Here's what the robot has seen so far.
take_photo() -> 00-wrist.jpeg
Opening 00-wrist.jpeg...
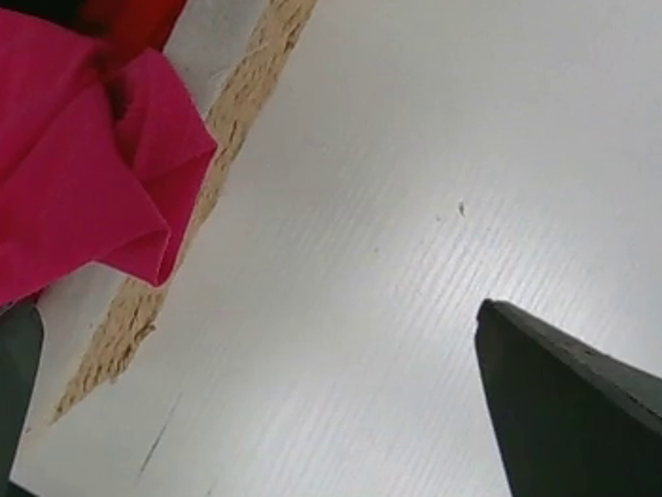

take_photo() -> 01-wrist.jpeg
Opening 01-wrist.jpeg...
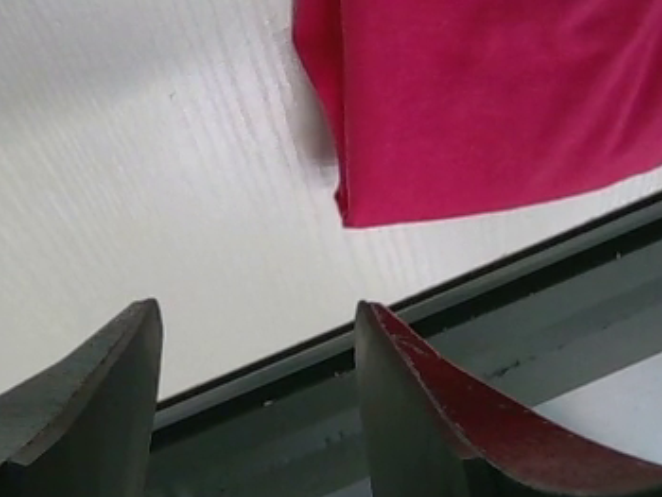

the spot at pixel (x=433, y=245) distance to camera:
0.322 m
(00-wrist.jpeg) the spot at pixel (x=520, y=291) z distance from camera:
0.412 m
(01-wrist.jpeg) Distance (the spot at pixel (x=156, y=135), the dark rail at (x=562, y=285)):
0.240 m
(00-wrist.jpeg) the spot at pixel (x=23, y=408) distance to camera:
0.135 m
